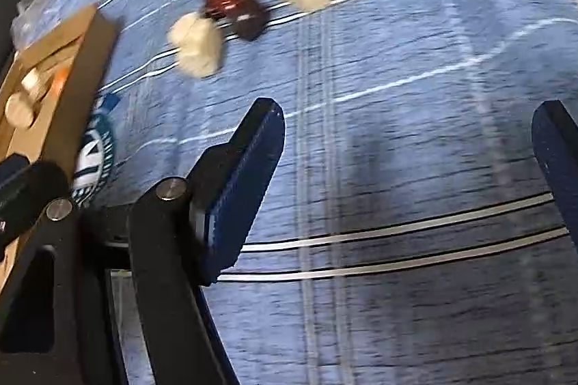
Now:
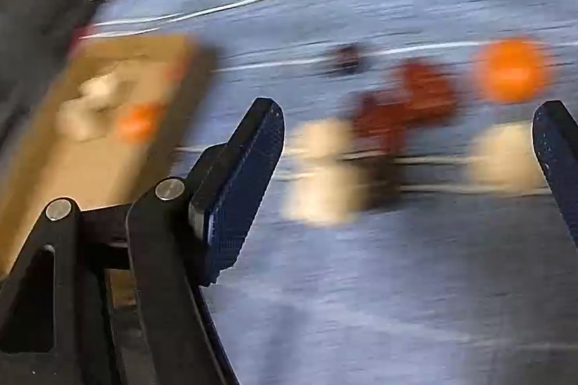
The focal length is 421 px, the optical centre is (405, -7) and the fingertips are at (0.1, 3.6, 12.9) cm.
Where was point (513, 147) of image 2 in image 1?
out of view
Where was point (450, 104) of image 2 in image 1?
out of view
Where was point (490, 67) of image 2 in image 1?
out of view
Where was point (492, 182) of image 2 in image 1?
out of view
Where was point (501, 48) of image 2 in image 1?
out of view
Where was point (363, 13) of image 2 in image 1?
out of view
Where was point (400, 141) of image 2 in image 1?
[238, 4]
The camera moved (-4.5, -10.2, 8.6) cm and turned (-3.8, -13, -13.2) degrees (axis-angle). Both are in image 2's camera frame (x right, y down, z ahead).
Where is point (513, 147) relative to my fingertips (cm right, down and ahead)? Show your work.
Same point in image 1: out of view, so can't triangulate
Depth ≈ 16.3 cm
Right of the camera ≈ 4.5 cm
Down from the camera ≈ 6.4 cm
Offset = (right, down, depth) - fingertips = (4.5, 6.4, 16.3) - (0.1, 3.6, 12.9) = (4.4, 2.8, 3.4) cm
Between the fingers? no
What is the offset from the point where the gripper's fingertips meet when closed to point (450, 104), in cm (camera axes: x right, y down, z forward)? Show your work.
Same point in image 1: out of view, so can't triangulate
Depth ≈ 19.8 cm
Right of the camera ≈ 2.2 cm
Down from the camera ≈ 5.4 cm
Offset = (right, down, depth) - fingertips = (2.2, 5.4, 19.8) - (0.1, 3.6, 12.9) = (2.1, 1.8, 6.9) cm
Between the fingers? no
